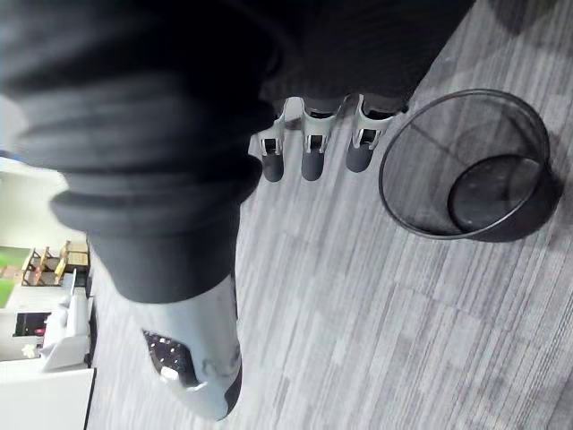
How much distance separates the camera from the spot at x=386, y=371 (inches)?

26.2 inches.

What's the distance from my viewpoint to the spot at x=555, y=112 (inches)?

19.3 inches.

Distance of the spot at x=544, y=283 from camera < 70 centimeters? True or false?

True.

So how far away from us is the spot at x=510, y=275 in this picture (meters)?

0.508 meters.

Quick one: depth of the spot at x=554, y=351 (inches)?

17.5 inches.

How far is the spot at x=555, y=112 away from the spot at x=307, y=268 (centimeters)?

70.8 centimeters.

